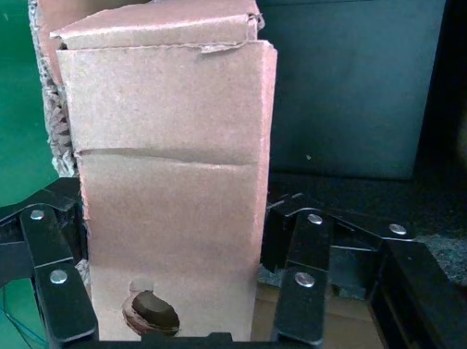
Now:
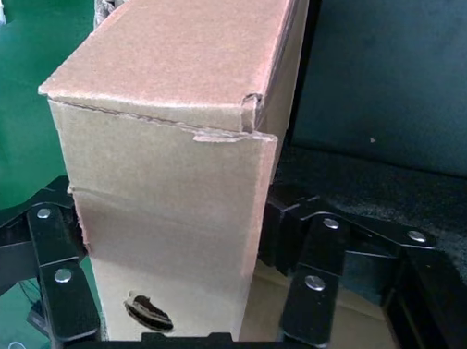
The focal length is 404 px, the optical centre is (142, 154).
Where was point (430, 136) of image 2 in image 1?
[353, 148]
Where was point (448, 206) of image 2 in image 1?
[372, 207]
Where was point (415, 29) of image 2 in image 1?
[321, 62]
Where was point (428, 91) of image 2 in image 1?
[343, 111]
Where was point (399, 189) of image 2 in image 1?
[333, 198]
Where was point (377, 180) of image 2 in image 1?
[315, 192]
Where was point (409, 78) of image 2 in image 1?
[325, 103]
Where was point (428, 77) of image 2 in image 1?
[340, 99]
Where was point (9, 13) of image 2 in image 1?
out of view
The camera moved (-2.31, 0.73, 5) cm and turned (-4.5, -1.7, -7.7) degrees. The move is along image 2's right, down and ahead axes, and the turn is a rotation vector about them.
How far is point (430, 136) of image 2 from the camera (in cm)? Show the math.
In image 1: (353, 148)
Lens distortion: small
Corrected for the turn = (353, 148) rotated by (4.5, 1.7, 7.7) degrees = (370, 146)
Shift in x = 370 - 430 = -60 px
Pixels from centre = 370 - 142 = 228 px
Depth = (focal length * move right - pixels from centre * move ahead) / shift = (404 * (-2.31) - 228 * 5) / (-60) = (-933.24 - 1140) / (-60) = -2073.24 / (-60) = 34.6 cm
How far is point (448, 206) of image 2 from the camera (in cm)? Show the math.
In image 1: (372, 207)
Lens distortion: too large to triangulate
Depth by eye ~ 29.8 cm
